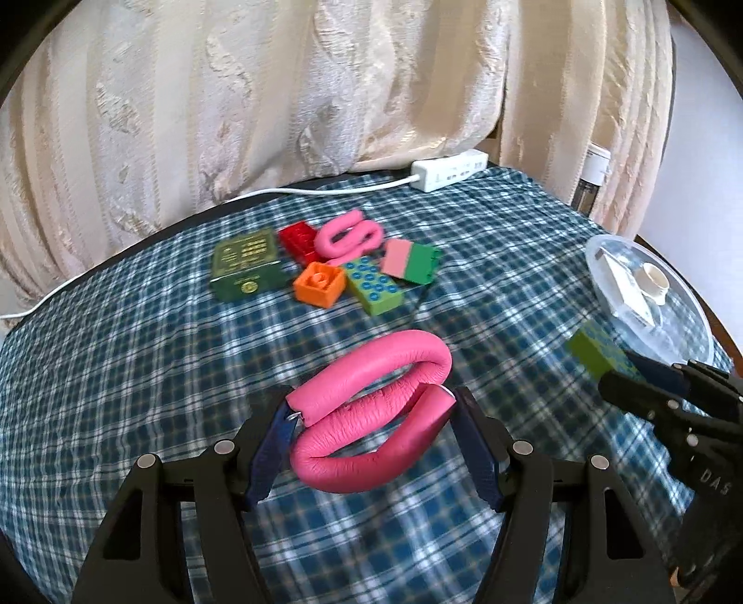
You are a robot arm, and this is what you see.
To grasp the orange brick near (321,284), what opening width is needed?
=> 4.0 centimetres
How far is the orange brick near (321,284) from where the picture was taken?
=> 23.1 centimetres
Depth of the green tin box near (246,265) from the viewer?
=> 23.3 centimetres
